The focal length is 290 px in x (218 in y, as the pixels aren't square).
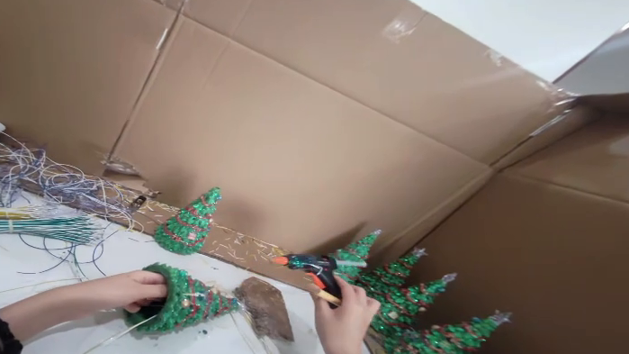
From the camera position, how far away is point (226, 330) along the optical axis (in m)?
0.35

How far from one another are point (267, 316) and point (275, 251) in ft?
0.96

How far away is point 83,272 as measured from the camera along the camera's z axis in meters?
0.28

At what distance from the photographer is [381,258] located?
0.86 meters

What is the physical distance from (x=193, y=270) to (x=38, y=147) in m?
0.44

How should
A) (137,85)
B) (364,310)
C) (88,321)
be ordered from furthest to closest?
(137,85) > (364,310) > (88,321)

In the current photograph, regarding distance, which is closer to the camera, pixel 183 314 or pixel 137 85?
pixel 183 314

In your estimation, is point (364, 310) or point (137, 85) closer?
point (364, 310)

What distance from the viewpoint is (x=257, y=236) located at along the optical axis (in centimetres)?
73.9

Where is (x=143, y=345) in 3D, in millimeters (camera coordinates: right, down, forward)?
(-180, 250, 248)

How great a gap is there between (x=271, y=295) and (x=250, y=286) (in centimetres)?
4.6

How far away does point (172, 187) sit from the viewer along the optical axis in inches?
24.33

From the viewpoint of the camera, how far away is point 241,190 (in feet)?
2.19

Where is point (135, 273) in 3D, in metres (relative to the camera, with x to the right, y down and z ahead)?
(-0.189, 0.139, 0.258)

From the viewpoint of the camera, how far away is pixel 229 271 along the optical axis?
50.3 cm

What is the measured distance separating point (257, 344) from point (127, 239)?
0.31m

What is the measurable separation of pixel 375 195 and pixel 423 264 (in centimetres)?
34.0

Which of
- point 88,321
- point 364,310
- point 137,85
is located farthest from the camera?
point 137,85

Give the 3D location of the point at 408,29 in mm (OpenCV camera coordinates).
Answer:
(129, -304, 602)

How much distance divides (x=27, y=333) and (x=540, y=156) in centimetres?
94.3

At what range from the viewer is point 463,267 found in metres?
0.94

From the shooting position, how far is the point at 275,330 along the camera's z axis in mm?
406

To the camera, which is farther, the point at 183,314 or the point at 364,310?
the point at 364,310
